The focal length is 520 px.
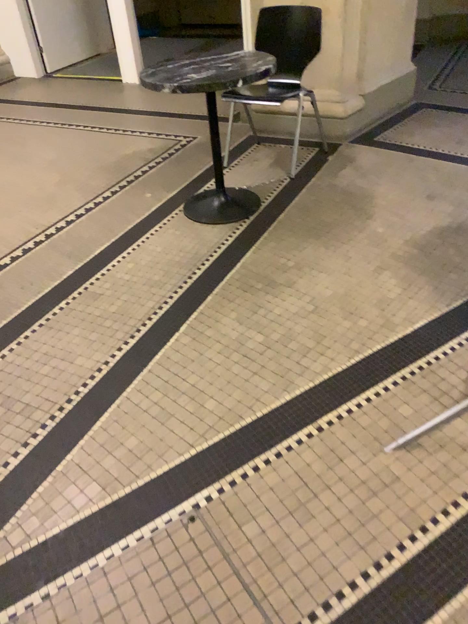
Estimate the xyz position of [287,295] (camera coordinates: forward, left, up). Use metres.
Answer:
(2.14, -0.23, 0.04)

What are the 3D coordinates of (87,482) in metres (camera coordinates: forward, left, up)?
(1.48, 0.42, -0.51)

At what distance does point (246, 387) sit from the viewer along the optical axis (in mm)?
1744

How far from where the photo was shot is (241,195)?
292 centimetres

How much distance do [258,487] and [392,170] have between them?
225 centimetres

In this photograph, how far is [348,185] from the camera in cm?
294

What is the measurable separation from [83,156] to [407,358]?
2.83 m

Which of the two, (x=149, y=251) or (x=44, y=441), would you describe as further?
(x=149, y=251)

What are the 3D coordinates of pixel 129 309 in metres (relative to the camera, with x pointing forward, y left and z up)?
(2.15, 0.43, -0.02)

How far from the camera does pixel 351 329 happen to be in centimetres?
194

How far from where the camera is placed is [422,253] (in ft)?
7.55

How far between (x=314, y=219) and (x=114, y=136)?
2069mm

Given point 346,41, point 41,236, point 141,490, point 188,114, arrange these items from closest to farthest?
point 141,490
point 41,236
point 346,41
point 188,114

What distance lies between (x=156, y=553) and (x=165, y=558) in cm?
3

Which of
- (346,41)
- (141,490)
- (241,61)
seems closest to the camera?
(141,490)

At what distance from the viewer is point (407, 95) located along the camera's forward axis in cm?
400

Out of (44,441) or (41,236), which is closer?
(44,441)

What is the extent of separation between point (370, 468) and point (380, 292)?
0.85m

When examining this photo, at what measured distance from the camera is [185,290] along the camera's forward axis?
2.23 m

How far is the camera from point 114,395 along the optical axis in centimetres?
176

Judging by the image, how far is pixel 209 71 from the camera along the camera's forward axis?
7.77 feet

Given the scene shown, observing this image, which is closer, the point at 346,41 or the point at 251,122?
the point at 346,41

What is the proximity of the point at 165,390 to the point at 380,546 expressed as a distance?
83 centimetres
